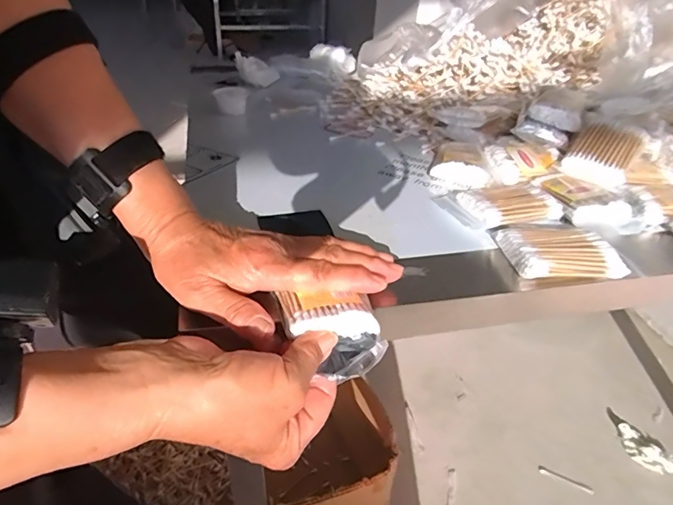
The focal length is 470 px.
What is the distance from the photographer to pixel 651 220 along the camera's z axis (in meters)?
0.425

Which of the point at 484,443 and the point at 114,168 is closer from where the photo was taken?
the point at 114,168

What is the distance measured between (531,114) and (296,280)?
37.8 centimetres

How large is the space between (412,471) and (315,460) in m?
0.152

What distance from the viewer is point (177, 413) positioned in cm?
20.2

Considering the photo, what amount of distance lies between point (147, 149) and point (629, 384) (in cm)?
93.5

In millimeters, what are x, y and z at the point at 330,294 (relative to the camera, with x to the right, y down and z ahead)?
(-4, 28, 304)

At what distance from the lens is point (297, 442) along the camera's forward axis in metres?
0.249

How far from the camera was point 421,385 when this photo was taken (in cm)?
85.2

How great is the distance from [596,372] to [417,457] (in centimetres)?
41.9

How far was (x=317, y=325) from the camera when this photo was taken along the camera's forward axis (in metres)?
0.281

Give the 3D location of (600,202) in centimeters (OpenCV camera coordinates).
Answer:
(22.9, -4.2, 42.0)

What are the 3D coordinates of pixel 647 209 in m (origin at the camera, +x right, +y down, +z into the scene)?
(0.274, -0.037, 0.428)

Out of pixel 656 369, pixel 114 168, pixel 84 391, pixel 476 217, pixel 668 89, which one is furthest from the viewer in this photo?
pixel 656 369

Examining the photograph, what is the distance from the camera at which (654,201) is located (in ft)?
1.431

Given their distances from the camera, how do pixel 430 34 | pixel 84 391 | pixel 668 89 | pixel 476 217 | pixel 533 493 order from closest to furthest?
pixel 84 391 < pixel 476 217 < pixel 668 89 < pixel 533 493 < pixel 430 34

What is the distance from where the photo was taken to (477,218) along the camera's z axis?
1.344 feet

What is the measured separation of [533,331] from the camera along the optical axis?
101.2 cm

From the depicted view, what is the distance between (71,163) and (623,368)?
99.4 centimetres

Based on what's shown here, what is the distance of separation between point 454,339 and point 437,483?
334mm

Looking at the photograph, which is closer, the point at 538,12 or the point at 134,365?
the point at 134,365

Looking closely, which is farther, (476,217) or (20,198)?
(476,217)

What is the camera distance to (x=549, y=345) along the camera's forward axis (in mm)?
973
